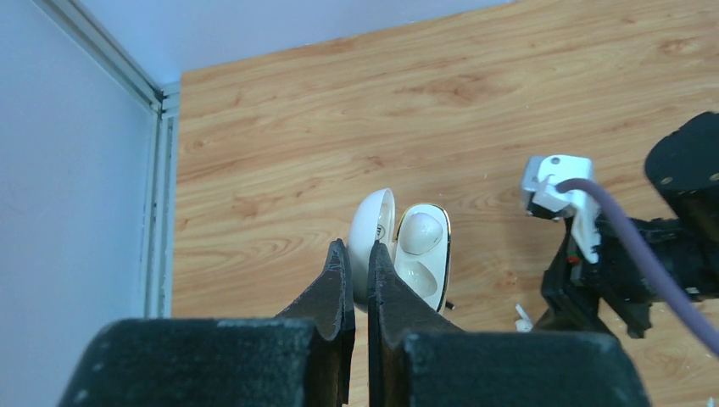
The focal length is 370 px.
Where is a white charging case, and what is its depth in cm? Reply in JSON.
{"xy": [423, 267], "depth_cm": 14.8}
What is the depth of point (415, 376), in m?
0.033
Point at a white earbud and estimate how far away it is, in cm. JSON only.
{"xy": [420, 232], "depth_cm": 15.0}
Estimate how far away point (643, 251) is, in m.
0.236
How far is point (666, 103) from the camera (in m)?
0.489
